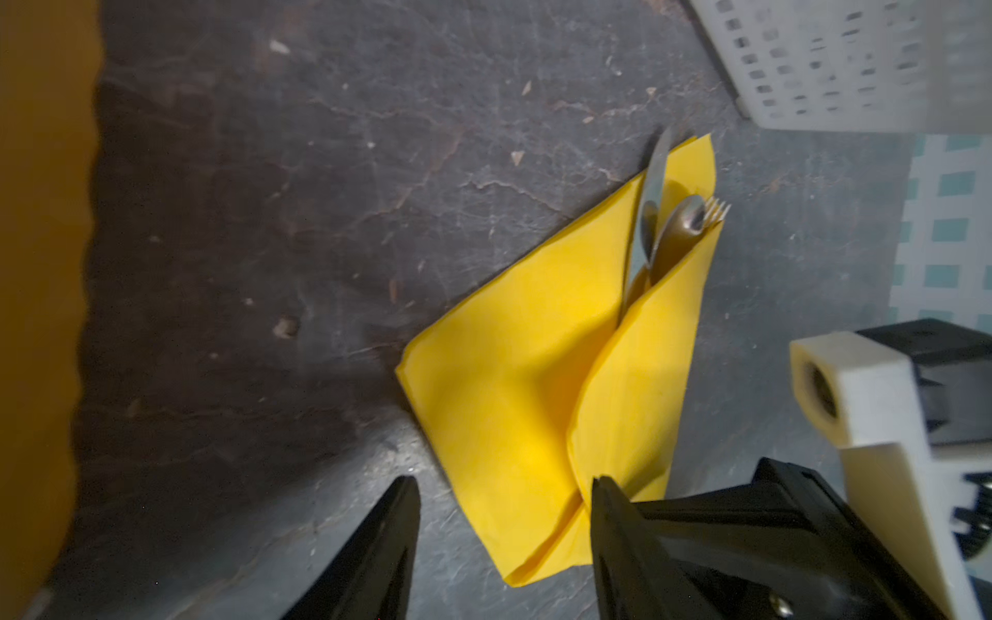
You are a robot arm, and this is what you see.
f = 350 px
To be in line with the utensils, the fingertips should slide 9.7 cm to the right.
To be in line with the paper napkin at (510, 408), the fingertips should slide 0.5 cm to the right.
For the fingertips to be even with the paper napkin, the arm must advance 4.2 cm.
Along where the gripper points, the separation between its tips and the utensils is 11.1 cm.
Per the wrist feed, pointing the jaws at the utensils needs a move up.
